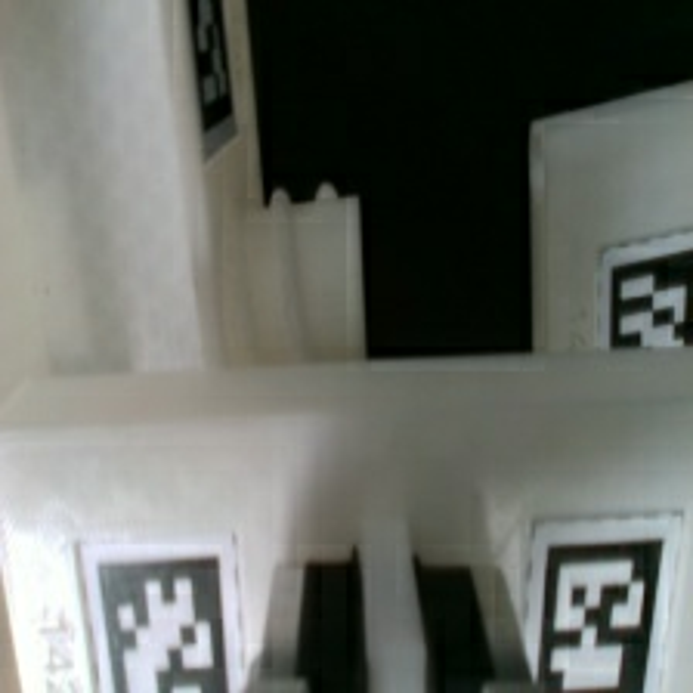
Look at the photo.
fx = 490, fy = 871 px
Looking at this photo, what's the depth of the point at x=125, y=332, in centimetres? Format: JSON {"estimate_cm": 13.3}
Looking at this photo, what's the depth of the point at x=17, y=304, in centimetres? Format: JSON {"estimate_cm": 12.9}
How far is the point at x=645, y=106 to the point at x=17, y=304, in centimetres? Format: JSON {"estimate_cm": 15.7}
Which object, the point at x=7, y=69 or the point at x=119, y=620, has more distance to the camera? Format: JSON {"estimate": "point at x=7, y=69"}
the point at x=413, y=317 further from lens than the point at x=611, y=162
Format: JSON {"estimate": true}
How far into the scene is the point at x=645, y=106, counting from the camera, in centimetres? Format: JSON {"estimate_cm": 11.1}
